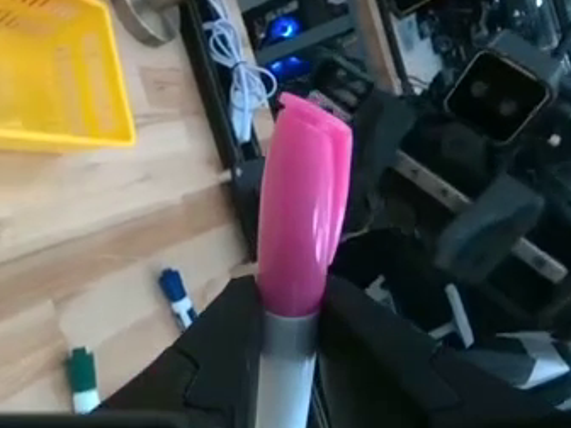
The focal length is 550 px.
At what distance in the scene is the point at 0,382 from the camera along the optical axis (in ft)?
1.03

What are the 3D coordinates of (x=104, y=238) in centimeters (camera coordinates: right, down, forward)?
(-14.3, 1.9, 42.4)

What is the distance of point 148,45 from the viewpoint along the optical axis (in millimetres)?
551

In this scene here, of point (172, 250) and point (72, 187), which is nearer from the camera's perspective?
point (72, 187)

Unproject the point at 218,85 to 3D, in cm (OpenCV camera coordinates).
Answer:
(-7.8, -14.8, 63.1)

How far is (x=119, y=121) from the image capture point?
0.39 meters

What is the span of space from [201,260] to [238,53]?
0.28 m

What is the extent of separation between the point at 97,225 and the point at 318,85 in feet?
0.69

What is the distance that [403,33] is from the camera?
208.2cm

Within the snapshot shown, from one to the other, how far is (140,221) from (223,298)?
392 millimetres

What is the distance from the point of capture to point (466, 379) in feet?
0.22

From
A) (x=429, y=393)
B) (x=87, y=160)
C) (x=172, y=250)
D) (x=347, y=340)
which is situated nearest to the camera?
(x=429, y=393)

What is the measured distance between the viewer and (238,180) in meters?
0.61

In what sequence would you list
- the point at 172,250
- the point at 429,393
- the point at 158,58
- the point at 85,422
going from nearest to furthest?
the point at 85,422, the point at 429,393, the point at 172,250, the point at 158,58

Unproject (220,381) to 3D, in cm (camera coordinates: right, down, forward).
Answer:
(-0.8, 2.0, 6.5)

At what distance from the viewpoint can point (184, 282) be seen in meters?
0.51

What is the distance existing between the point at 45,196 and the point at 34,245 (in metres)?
0.04

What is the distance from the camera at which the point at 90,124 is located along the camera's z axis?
1.312 ft

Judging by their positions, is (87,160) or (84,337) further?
(87,160)

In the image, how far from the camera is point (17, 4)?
1.176 ft

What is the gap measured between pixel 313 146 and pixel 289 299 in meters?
0.03

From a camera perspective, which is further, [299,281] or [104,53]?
[104,53]

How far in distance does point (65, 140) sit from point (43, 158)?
0.210 ft
